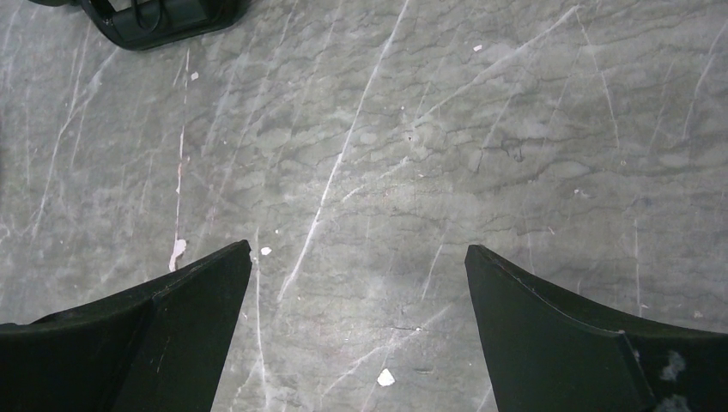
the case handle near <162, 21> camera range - 26 centimeters.
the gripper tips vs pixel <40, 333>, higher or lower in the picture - Higher.
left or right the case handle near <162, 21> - Left.
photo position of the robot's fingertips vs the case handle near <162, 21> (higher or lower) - Lower.
